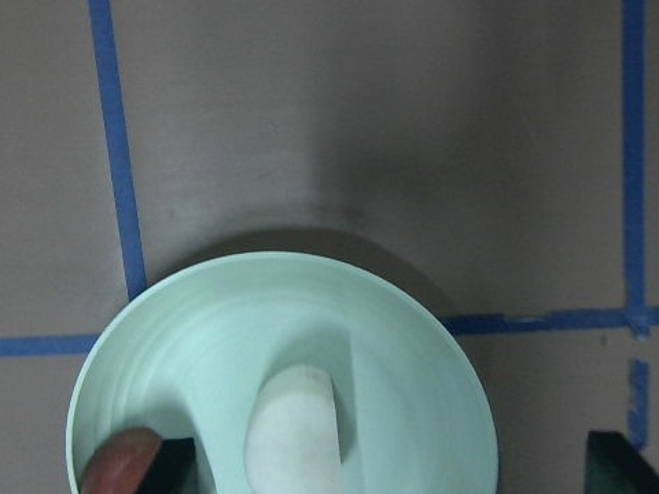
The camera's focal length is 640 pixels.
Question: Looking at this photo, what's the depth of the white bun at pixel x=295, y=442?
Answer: about 27.2 centimeters

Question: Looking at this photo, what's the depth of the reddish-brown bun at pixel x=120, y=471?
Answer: about 25.9 centimeters

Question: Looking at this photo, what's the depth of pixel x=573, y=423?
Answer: about 27.3 centimeters

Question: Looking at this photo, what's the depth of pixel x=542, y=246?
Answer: about 25.8 centimeters

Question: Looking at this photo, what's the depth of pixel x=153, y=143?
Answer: about 25.4 centimeters

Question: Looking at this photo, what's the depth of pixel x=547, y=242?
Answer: about 25.8 centimeters

